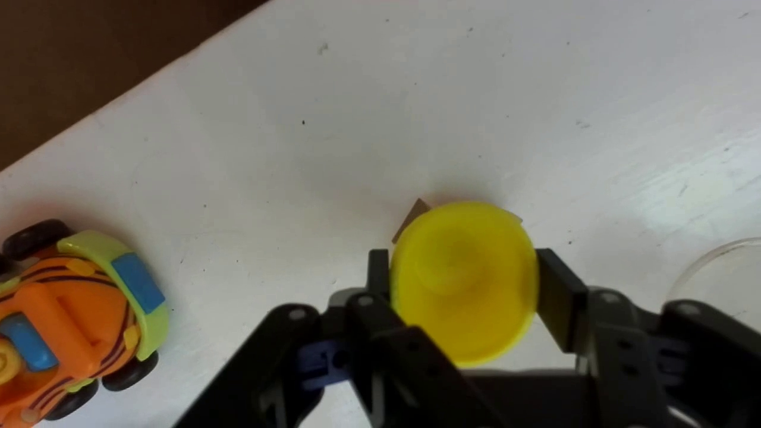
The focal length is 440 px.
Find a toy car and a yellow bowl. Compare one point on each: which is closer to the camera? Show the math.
Toy car: pixel (83, 305), depth ≈ 19.8 cm
Yellow bowl: pixel (464, 260), depth ≈ 17.8 cm
Depths: 17.8 < 19.8
Closer to the camera: yellow bowl
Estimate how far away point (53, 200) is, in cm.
23.6
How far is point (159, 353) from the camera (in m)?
0.259
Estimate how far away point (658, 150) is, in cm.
21.7
